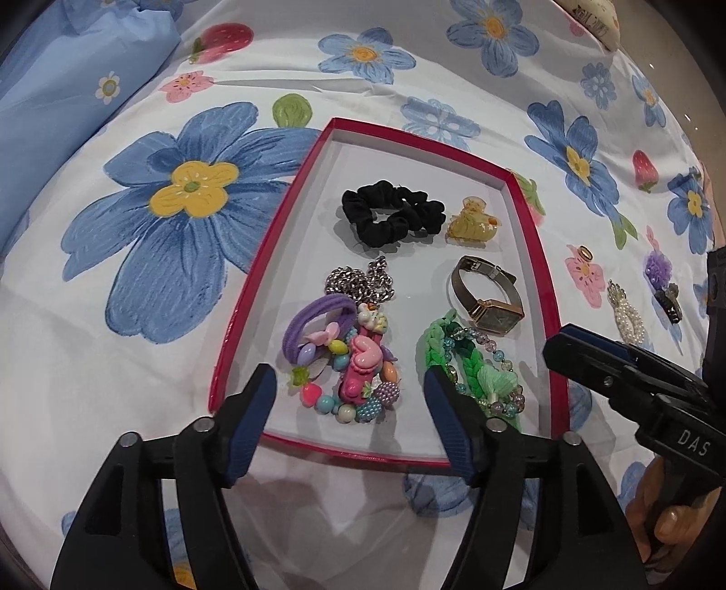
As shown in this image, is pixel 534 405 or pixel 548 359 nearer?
pixel 548 359

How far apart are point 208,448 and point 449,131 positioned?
401 mm

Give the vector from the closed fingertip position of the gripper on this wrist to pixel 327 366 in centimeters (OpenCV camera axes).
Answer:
(-1.3, 0.4, 2.4)

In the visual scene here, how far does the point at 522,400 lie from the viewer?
0.134m

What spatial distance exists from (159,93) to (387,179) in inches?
14.03

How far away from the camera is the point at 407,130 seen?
307 millimetres

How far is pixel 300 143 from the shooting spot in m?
0.250

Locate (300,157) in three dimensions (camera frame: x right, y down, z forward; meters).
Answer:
(-0.047, -0.133, 0.239)

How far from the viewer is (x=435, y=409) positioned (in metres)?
0.096

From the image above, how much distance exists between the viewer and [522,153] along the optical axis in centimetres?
31.1

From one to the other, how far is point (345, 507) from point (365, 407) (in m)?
0.056

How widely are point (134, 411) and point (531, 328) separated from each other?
0.281m

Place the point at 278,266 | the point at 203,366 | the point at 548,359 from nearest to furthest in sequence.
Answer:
the point at 548,359, the point at 203,366, the point at 278,266

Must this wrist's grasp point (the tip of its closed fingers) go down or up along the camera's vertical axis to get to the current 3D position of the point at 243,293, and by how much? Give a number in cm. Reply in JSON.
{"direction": "up", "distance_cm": 3.7}

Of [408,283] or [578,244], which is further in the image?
[578,244]

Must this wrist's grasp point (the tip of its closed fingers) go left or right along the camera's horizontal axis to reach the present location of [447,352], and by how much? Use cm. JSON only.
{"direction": "right", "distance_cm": 6.0}

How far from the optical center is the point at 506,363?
157 mm

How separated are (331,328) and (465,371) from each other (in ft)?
0.285

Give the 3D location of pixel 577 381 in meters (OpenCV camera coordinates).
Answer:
(0.110, 0.040, 0.097)

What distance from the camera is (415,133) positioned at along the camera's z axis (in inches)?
12.11

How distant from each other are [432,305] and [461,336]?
3.4cm

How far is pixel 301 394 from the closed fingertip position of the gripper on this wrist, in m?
0.034

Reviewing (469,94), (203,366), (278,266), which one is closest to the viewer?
(203,366)

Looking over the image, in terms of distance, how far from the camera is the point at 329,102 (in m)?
0.290

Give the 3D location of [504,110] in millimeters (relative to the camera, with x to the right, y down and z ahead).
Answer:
(258, -313, 334)

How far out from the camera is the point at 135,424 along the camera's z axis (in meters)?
0.110

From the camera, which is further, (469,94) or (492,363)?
(469,94)
